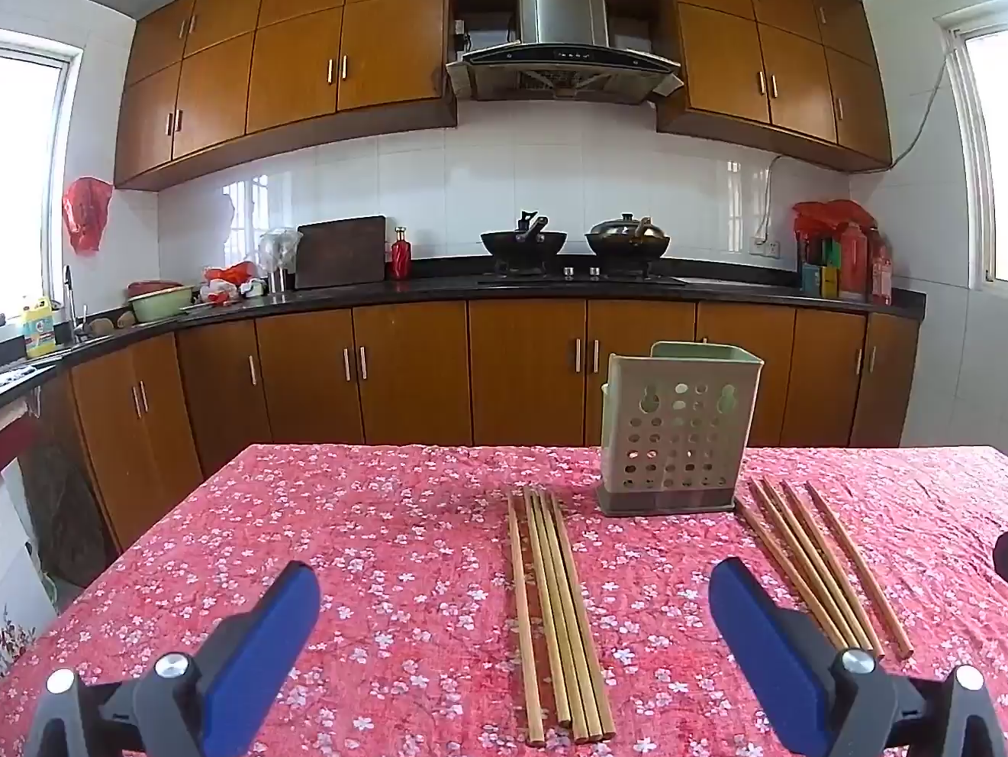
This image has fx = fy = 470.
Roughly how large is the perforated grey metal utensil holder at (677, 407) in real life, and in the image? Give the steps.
Actual span ≈ 15.8 cm
Edges: (676, 513), (685, 342)
Span in pixels = sqrt((685 - 676)^2 + (513 - 342)^2) = 171 px
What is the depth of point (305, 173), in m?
1.77
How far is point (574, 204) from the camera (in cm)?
186.2
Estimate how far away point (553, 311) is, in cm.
146.7
